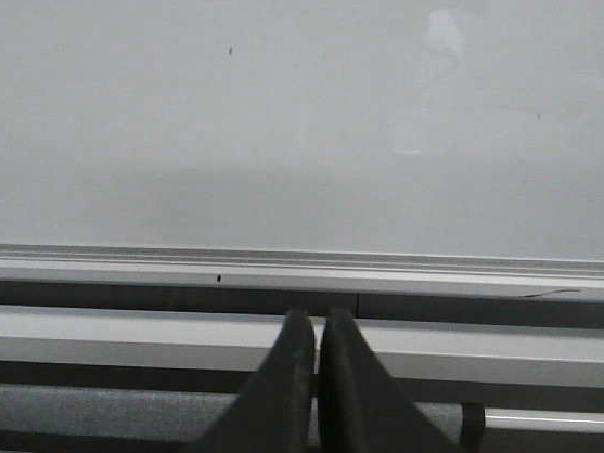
how much farther the surface at (381, 238) is than the surface at (568, 80) ... 5.7 cm
farther object (the whiteboard at pixel (318, 100) | the surface at (169, 245)) ... the surface at (169, 245)
estimated depth of the surface at (405, 221) ... 24.1 cm
3D dist the surface at (169, 245) to the whiteboard at pixel (318, 100) ... 10.7 cm
the surface at (341, 244) range from camera ... 25.2 cm
depth reading for the surface at (65, 162) ... 24.4 cm
Euclidean distance the surface at (405, 221) to the surface at (381, 238) ... 1.4 cm
the surface at (144, 425) depth value ... 26.5 cm
